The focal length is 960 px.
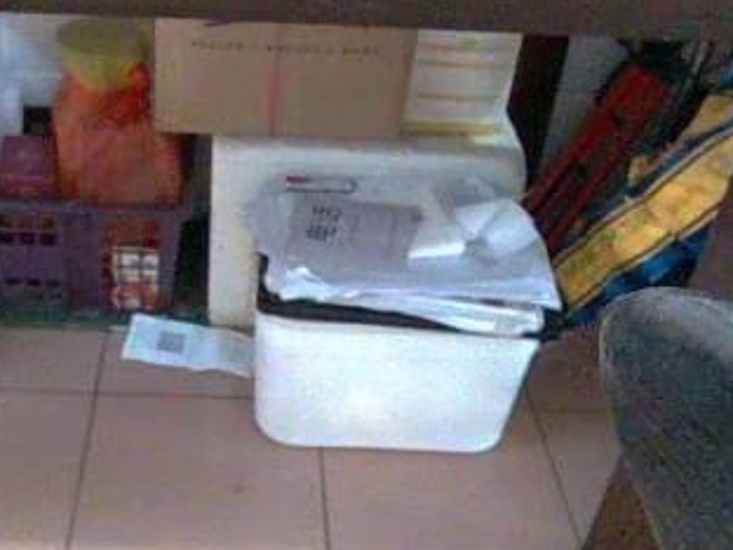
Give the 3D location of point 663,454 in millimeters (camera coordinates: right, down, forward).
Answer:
(28, 17, 96)

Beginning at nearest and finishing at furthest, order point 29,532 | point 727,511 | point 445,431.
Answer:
point 727,511 → point 29,532 → point 445,431

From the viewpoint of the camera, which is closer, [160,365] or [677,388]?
[677,388]

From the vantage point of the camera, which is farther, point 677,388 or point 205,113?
point 205,113

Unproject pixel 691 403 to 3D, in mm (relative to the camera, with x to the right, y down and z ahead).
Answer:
(29, 11, 90)

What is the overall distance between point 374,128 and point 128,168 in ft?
1.02

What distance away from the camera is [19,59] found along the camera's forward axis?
4.213 ft

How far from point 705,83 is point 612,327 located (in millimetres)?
1177

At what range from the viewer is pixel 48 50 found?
1.27 meters

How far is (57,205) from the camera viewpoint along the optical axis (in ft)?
3.81

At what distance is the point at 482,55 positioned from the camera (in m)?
1.17

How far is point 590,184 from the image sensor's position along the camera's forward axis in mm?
1393

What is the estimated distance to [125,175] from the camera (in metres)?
1.18

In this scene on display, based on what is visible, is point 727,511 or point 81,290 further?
point 81,290

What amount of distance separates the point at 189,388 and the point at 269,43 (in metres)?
0.45

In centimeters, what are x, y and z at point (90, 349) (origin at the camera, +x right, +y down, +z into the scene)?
(-36.9, 9.9, 125.0)

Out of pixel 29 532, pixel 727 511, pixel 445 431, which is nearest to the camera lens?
pixel 727 511

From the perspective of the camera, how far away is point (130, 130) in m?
1.15

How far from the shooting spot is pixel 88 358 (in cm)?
123.7

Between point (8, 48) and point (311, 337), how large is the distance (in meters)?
0.63

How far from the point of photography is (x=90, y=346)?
125.4 centimetres

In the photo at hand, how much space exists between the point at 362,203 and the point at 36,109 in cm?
53.2

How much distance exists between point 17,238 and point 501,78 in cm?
64.3
